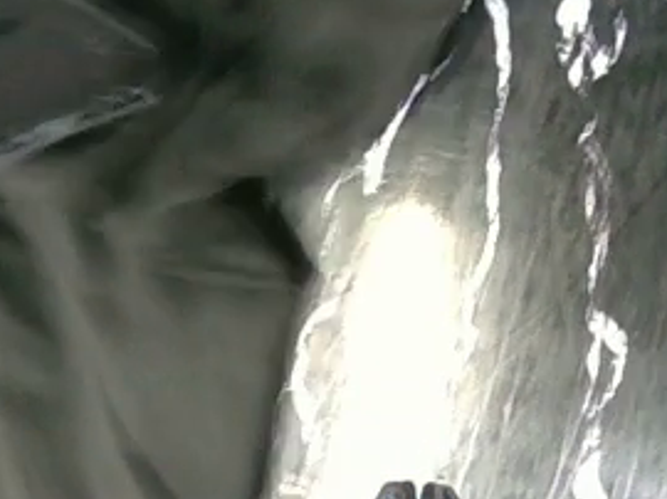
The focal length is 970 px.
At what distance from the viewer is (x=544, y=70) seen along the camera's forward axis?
8.33 inches

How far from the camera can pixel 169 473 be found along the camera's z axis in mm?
263

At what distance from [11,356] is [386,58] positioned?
135mm

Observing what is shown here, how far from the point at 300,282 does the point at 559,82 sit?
0.08m

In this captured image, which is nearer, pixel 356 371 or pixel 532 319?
pixel 532 319

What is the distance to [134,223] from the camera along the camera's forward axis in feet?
0.84

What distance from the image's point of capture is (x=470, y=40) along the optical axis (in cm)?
21.8

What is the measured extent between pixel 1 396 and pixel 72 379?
1.00 inches

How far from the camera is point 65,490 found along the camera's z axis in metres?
0.28

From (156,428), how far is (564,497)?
0.366 ft

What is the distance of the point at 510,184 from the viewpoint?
217 millimetres

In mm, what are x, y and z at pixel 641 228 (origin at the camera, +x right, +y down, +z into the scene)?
(66, -5, 205)

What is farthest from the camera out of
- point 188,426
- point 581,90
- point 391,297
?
point 188,426

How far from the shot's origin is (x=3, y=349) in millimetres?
277

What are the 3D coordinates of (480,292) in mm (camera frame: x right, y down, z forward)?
(34, 10, 222)

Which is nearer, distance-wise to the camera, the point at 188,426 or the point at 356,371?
the point at 356,371

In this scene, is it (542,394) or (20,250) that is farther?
(20,250)

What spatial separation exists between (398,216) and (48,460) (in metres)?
0.13

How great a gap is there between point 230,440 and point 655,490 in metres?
0.11

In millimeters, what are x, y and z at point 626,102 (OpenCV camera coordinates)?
(62, -31, 205)

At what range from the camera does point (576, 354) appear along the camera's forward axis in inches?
8.41

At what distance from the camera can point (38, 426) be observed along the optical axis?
0.28 m

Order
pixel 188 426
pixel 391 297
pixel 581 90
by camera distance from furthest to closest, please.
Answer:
1. pixel 188 426
2. pixel 391 297
3. pixel 581 90
